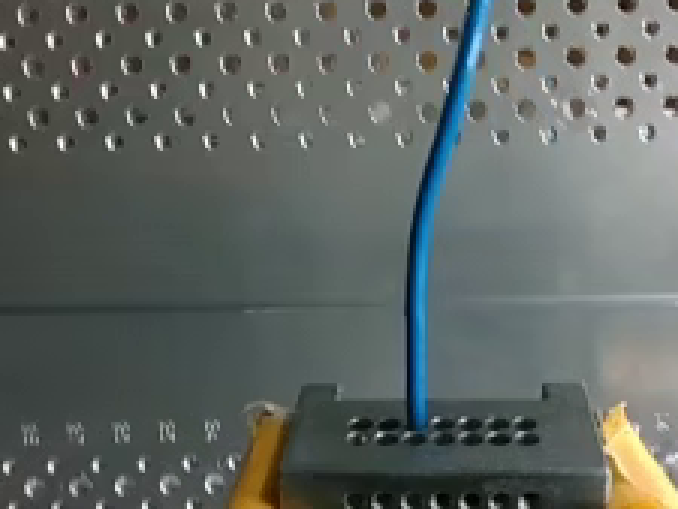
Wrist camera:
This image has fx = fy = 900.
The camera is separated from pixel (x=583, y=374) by 15in.
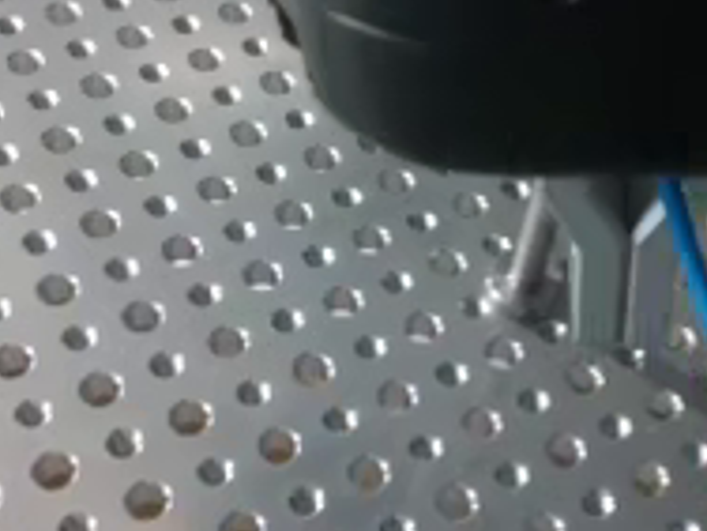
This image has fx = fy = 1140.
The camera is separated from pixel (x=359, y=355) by 11in.
